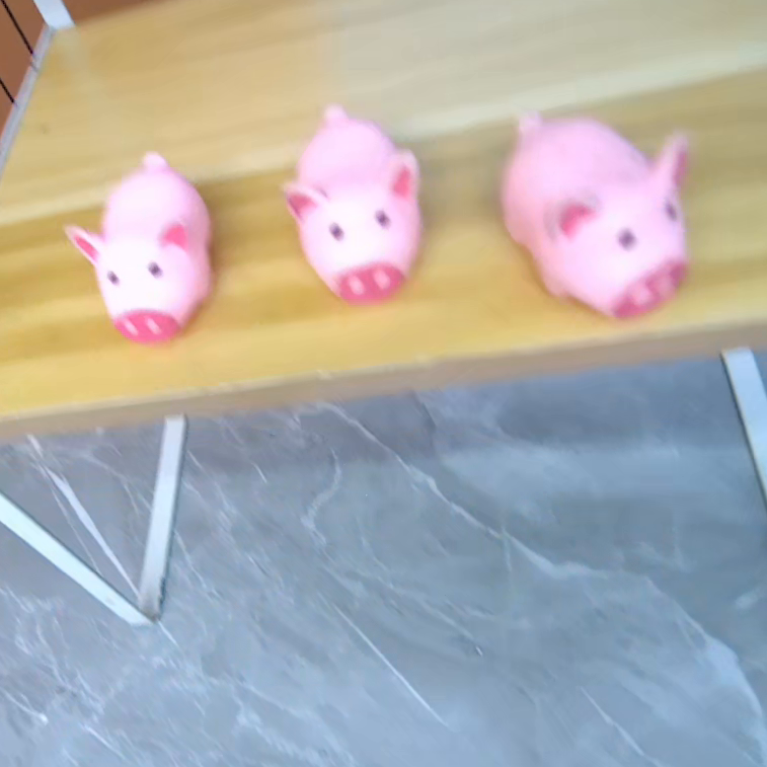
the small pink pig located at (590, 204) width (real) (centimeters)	3.8
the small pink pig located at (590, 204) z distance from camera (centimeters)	14.0
